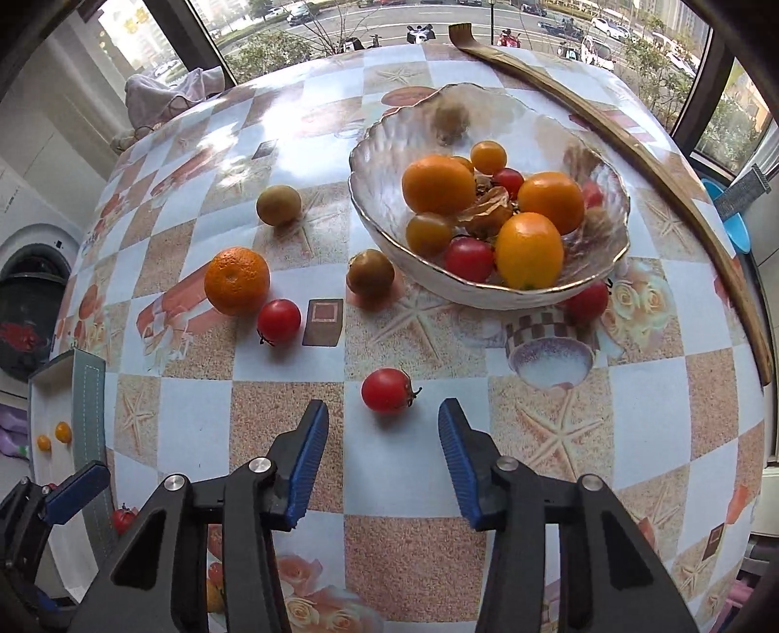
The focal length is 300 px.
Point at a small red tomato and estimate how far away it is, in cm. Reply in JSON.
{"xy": [388, 392], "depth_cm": 11.7}
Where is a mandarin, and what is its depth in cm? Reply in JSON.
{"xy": [236, 282], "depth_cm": 13.4}
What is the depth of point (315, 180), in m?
0.181
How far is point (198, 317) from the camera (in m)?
0.166
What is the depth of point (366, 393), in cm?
12.2
